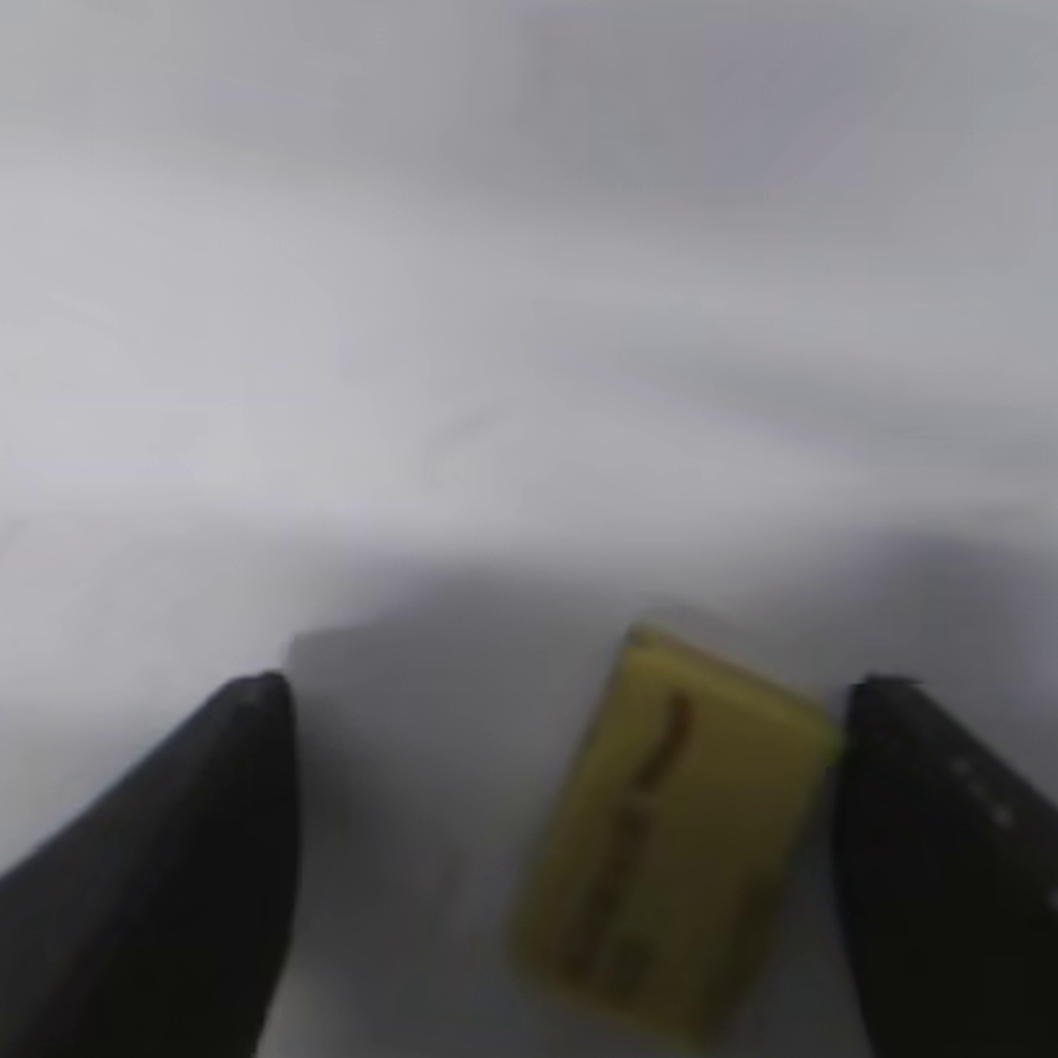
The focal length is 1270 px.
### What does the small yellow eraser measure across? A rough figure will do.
Looks like 21 millimetres.

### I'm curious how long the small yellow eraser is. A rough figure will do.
close to 33 millimetres

